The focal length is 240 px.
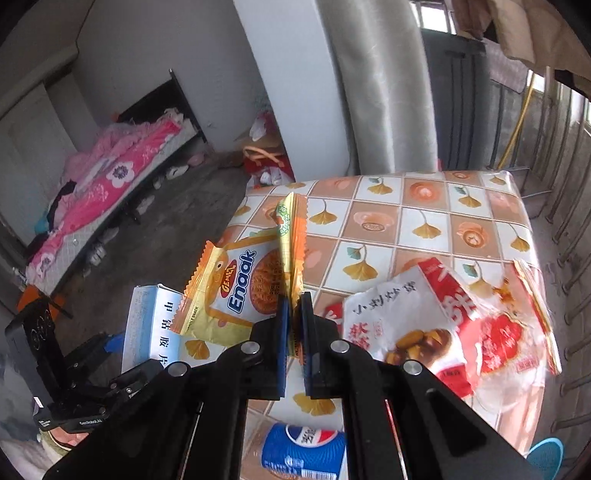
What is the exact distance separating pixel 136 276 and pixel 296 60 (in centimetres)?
145.4

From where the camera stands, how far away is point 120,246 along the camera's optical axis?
1.534 meters

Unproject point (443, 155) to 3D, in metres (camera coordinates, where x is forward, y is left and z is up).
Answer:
(0.696, -0.538, 0.311)

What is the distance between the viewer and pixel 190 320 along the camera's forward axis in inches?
6.06

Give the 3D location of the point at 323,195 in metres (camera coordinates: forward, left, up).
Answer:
(0.479, -0.057, 0.093)

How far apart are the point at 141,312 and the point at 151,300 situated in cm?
2.3

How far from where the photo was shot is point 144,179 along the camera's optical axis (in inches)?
63.22

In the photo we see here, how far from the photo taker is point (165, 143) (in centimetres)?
168.3

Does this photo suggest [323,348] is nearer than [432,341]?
Yes

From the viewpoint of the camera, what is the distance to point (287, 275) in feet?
0.380

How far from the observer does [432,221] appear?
0.363m

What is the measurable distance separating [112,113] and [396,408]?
384.4 cm

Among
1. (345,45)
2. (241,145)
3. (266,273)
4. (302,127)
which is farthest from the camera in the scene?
(241,145)

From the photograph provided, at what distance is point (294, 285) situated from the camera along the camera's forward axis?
0.374 ft

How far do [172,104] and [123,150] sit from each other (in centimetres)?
63.2

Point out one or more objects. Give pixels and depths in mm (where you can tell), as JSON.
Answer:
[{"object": "yellow snack wrapper", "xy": [240, 290], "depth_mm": 140}, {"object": "blue soda can", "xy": [302, 451]}]

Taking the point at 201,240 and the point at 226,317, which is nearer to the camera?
the point at 226,317

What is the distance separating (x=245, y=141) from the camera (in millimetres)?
1176
